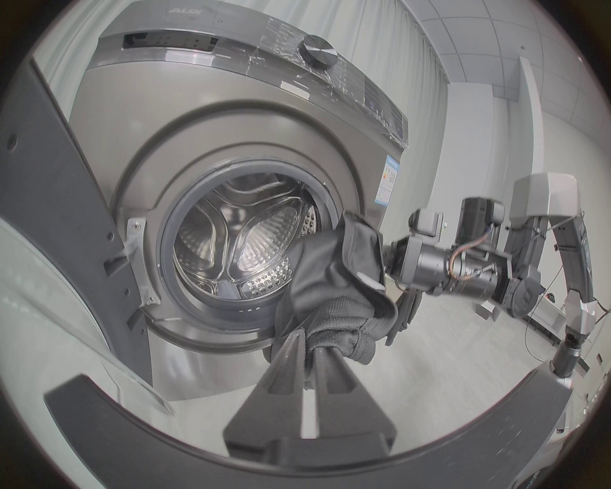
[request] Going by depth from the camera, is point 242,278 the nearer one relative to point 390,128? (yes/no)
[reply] no
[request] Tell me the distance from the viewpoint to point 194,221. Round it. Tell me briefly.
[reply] The distance from the camera to point 194,221 is 17 inches.
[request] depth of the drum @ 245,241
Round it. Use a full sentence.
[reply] The camera sees the drum @ 245,241 at a depth of 21 inches.
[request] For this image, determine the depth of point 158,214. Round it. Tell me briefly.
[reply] The camera depth at point 158,214 is 6 inches.
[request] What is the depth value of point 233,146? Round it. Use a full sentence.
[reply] Seen from the camera, point 233,146 lies at a depth of 7 inches.
